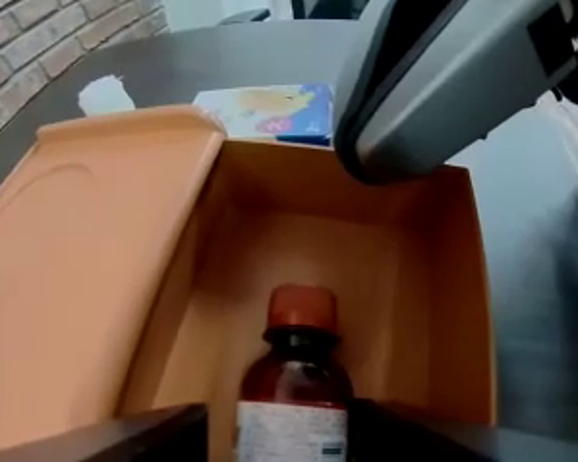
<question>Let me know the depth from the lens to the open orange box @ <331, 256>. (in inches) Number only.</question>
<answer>6.5</answer>
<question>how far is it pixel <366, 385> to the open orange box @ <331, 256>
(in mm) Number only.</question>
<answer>72</answer>
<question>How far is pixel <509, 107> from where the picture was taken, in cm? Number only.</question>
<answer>6.6</answer>
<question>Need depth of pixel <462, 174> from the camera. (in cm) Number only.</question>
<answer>12.8</answer>
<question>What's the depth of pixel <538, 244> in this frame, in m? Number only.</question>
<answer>0.162</answer>
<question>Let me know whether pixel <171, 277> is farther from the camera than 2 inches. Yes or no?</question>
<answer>yes</answer>
